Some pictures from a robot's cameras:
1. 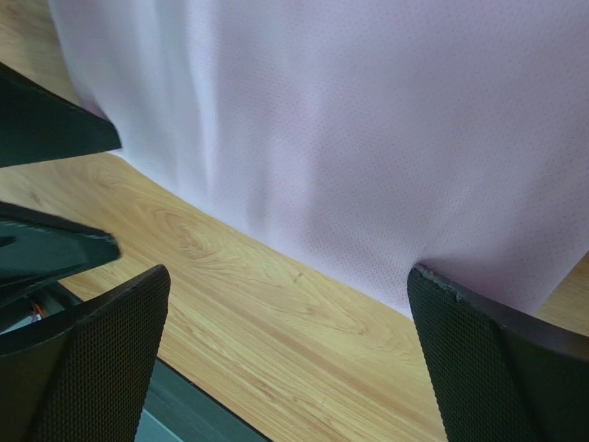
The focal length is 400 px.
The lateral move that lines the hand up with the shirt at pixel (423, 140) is 4.1 centimeters to the right.
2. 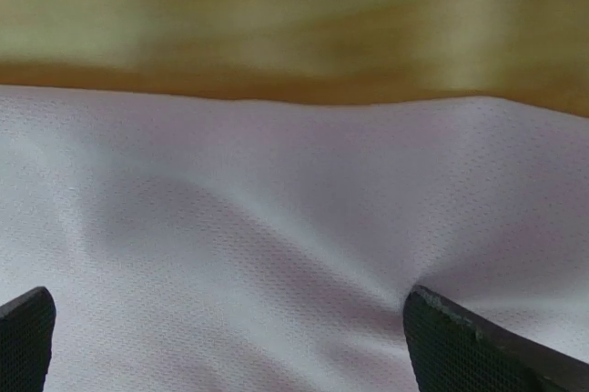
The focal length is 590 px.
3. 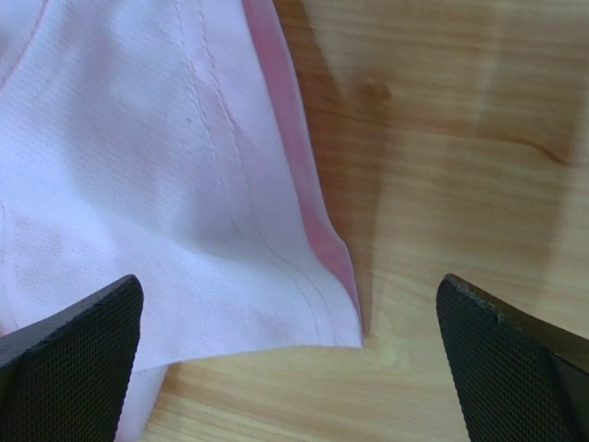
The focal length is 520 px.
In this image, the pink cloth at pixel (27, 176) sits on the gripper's left.
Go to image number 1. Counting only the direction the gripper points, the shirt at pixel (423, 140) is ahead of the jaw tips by 1.6 centimeters.
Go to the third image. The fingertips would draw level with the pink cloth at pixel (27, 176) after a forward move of 2.7 centimeters.
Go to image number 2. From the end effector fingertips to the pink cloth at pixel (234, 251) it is 1.1 centimeters.
